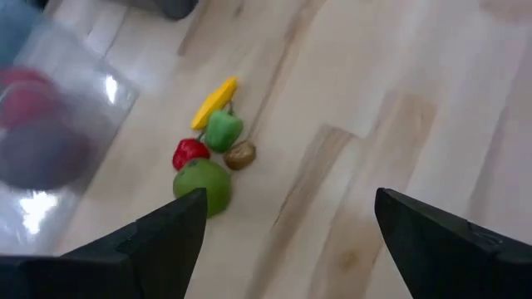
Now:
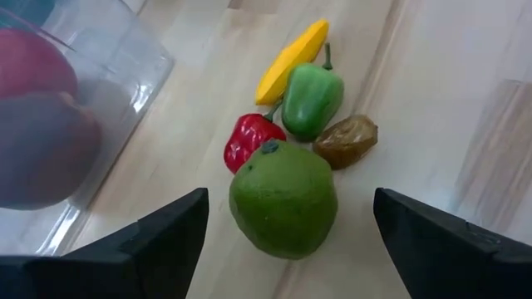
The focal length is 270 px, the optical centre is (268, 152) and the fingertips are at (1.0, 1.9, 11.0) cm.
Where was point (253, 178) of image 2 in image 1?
[183, 178]
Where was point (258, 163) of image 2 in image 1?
[186, 171]
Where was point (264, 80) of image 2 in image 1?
[197, 115]
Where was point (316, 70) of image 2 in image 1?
[222, 115]
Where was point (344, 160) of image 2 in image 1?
[237, 167]
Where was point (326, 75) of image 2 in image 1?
[228, 119]
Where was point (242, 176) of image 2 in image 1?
[178, 177]
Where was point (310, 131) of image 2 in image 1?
[221, 148]
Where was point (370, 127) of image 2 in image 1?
[251, 148]
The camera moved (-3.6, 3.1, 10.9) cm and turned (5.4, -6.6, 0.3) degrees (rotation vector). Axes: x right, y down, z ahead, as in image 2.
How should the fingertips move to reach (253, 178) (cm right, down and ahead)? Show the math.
Match in image 1: (183, 178)
Lens distortion: small
Corrected for the turn = (183, 178) rotated by (-5.4, 6.6, -0.3) degrees = (215, 203)
Parallax in x = 215 - 253 = -38 px
Pixels from centre = 215 - 268 = -53 px
Depth = (focal length * move right - pixels from centre * move ahead) / parallax = (270 * (-3.6) - (-53) * 10.9) / (-38) = (-972 - (-577.7)) / (-38) = -394.3 / (-38) = 10.4 cm
Right of the camera = (x - centre x) * depth / focal length = (253 - 268) * 10.4 / 270 = -0.6 cm
Down from the camera = (y - centre y) * depth / focal length = (178 - 152) * 10.4 / 270 = 1.0 cm
Offset = (right, down, depth) - fingertips = (-0.6, 1.0, 10.4) - (1.0, 1.9, 11.0) = (-1.6, -0.9, -0.6) cm
Between the fingers? maybe
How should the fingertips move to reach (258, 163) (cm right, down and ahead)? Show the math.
Match in image 1: (186, 171)
Lens distortion: small
Corrected for the turn = (186, 171) rotated by (-5.4, 6.6, -0.3) degrees = (218, 196)
Parallax in x = 218 - 258 = -40 px
Pixels from centre = 218 - 268 = -50 px
Depth = (focal length * move right - pixels from centre * move ahead) / parallax = (270 * (-3.6) - (-50) * 10.9) / (-40) = (-972 - (-545)) / (-40) = -427 / (-40) = 10.7 cm
Right of the camera = (x - centre x) * depth / focal length = (258 - 268) * 10.7 / 270 = -0.4 cm
Down from the camera = (y - centre y) * depth / focal length = (163 - 152) * 10.7 / 270 = 0.4 cm
Offset = (right, down, depth) - fingertips = (-0.4, 0.4, 10.7) - (1.0, 1.9, 11.0) = (-1.4, -1.5, -0.3) cm
Between the fingers? maybe
